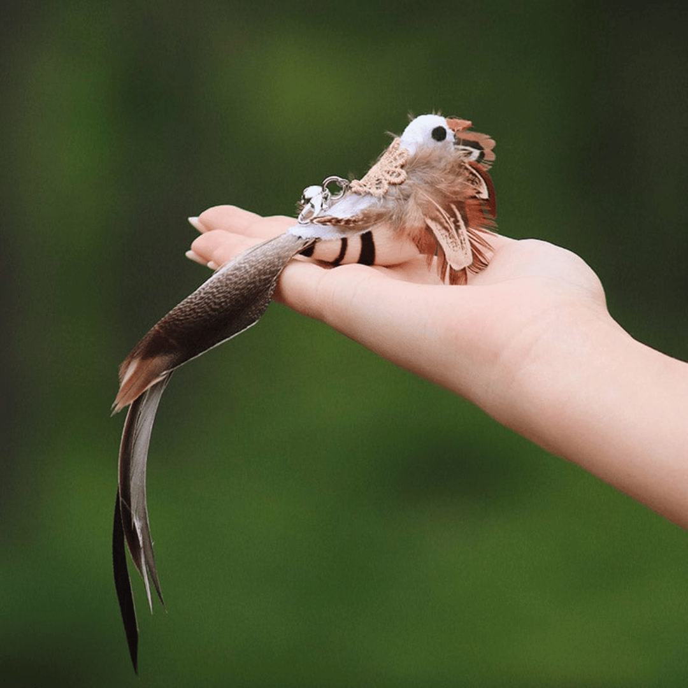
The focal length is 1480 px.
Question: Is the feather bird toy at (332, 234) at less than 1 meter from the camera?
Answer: yep

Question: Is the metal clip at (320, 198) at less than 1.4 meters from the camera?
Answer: yep

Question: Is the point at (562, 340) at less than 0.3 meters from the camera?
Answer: nope

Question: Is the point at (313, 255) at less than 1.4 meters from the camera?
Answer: yep

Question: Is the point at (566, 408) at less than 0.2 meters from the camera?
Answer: nope

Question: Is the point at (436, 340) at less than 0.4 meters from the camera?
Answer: nope

